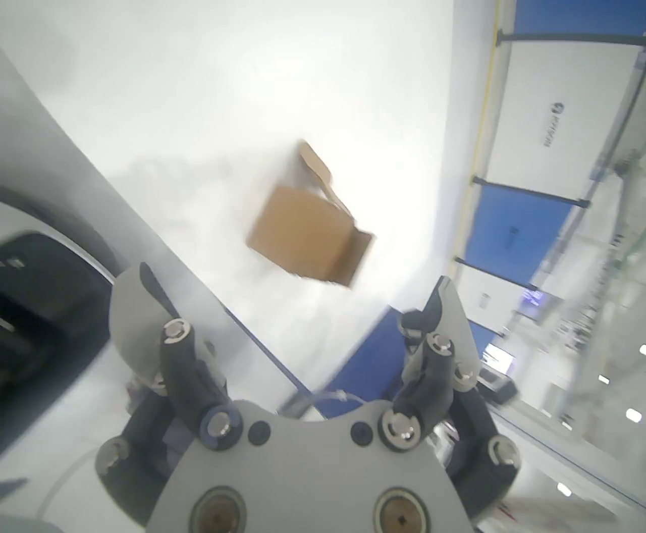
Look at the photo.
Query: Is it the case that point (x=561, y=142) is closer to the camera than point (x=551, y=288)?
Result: yes
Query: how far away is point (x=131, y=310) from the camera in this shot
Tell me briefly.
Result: Approximately 8.5 cm.
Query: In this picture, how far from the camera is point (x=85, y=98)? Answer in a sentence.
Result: That's 14.9 cm.
